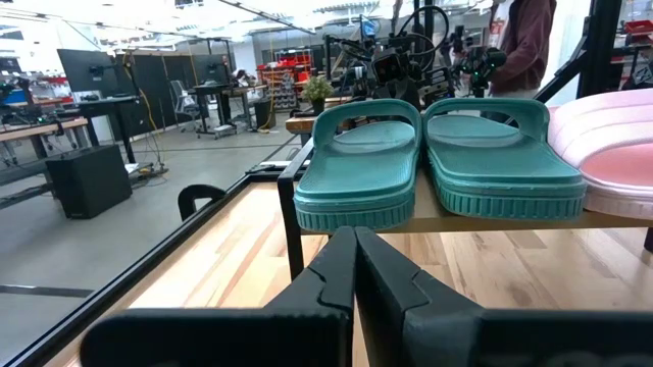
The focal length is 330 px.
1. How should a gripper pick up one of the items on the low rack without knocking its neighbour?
Grip its raised band and lift straight up.
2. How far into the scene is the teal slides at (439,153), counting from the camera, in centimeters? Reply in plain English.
Somewhere near 25.2 cm.
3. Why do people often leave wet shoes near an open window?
So moving air dries them.
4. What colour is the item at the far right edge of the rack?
It is light pink.
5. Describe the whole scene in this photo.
A black gripper points toward a low rack holding teal and pink moulded items, set on a light wood-look surface. Behind it is a bright, open workspace with desks, monitors, red bins on shelves and a grey floor. A person in a dark maroon top stands near some black equipment.
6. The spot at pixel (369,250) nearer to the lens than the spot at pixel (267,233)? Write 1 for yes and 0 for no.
1
